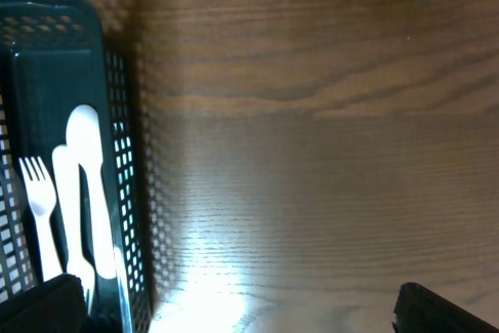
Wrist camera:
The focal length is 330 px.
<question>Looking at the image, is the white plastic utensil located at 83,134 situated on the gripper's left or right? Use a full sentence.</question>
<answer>In this image, the white plastic utensil located at 83,134 sits on the gripper's left.</answer>
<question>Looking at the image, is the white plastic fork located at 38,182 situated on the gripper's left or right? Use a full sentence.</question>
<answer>In this image, the white plastic fork located at 38,182 sits on the gripper's left.</answer>
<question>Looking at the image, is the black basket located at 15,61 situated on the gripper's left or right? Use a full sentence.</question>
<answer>In this image, the black basket located at 15,61 sits on the gripper's left.</answer>
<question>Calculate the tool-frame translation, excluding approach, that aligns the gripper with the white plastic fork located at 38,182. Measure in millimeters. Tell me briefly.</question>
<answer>It's 177 mm to the left and 50 mm down.</answer>
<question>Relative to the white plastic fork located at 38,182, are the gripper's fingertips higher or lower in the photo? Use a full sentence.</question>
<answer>In the photo, the gripper's fingertips appear lower than the white plastic fork located at 38,182.</answer>
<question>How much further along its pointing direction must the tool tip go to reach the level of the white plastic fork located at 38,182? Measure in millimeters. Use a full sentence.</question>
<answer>In the gripper's forward direction, the gap from the tips to the white plastic fork located at 38,182 measures 193 mm.</answer>
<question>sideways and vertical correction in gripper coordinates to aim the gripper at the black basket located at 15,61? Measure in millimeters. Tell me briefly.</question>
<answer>You'd move 186 mm to the left and 49 mm up.</answer>
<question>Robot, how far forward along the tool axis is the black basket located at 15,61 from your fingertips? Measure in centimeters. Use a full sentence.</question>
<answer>The gripper's remaining advance to be level with the black basket located at 15,61 is 22.0 cm.</answer>
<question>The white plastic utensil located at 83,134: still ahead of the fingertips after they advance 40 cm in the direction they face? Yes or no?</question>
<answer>no</answer>
